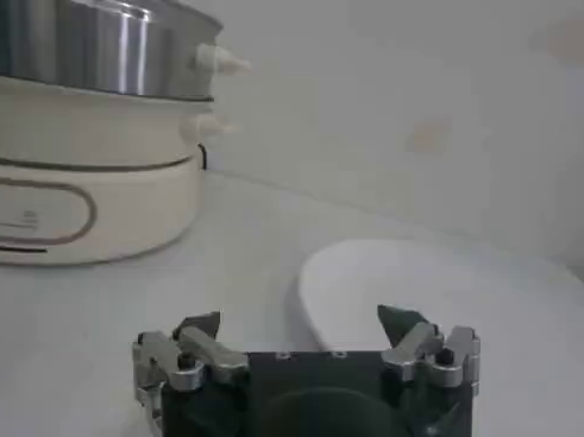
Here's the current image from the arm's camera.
Operator: whether the point at (286, 321) is farther from the viewer than the plate at (435, 285)
(Y/N)
Robot: N
Operator: From the camera's point of view, how much farther is the point at (572, 286) than the point at (130, 31) (cm)?
Robot: 25
Operator: Guess how far the point at (203, 147) is from the lens. (in cm)
Robot: 70
Operator: Compute the depth of the point at (58, 152) in camera coordinates. (in cm)
Robot: 29
Operator: What is the direct line distance between the point at (130, 31) and the plate at (435, 285) (cm)?
Robot: 38
